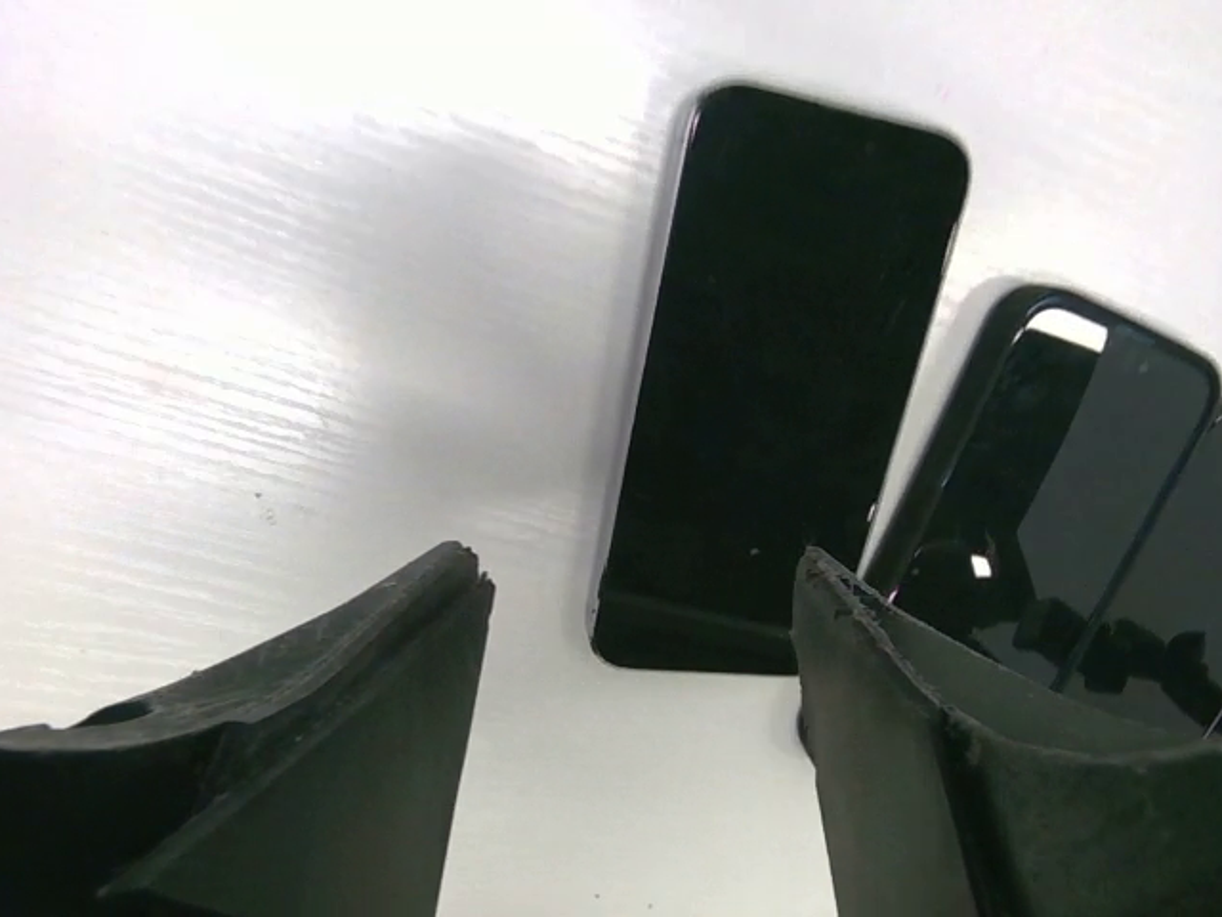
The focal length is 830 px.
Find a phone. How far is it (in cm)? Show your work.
Position in the image: (821, 190)
Endpoints: (706, 669), (840, 110)
Apparent span = √((840 − 706)² + (669 − 110)²) = 575 px
Real span ≈ 14.7 cm
Depth = focal length × real span ÷ apparent span = 830 × 14.7 ÷ 575 = 21.2 cm
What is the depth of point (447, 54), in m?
0.173
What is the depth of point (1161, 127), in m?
0.214
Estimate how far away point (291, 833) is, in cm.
7.5
